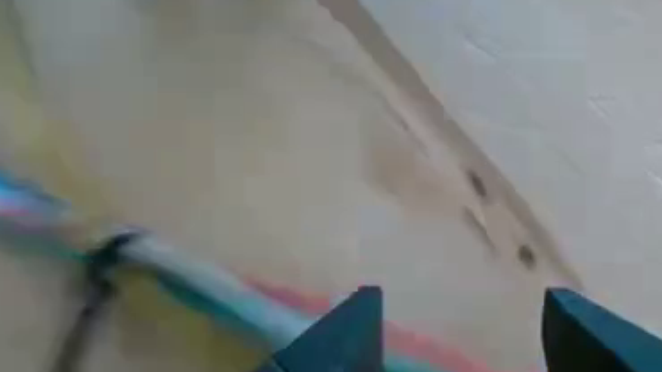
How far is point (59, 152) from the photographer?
5.45 inches

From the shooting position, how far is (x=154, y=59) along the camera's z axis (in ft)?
0.47

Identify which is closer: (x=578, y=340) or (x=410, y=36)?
(x=578, y=340)

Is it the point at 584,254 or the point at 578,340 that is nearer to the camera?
the point at 578,340

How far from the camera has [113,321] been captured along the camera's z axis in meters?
0.13

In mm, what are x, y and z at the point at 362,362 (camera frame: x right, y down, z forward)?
(4, 23, 76)

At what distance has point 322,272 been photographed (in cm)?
13.3

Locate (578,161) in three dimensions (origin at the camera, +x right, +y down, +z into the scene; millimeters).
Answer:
(63, -6, 140)

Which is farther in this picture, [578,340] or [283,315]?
[283,315]

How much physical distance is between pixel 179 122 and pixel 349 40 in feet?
0.15

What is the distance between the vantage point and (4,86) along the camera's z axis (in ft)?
0.46

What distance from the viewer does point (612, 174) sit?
13.9cm

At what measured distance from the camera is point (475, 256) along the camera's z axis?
13.4 centimetres

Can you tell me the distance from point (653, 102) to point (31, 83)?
0.497 ft

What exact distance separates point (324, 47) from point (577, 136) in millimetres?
67

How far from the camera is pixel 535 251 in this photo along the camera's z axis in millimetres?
134

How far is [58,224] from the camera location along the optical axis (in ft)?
0.44

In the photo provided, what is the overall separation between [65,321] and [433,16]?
0.11 m

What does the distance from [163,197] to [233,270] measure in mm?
23

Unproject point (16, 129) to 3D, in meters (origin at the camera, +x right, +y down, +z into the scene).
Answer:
(-0.068, -0.012, 0.139)

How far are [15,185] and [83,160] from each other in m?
0.01
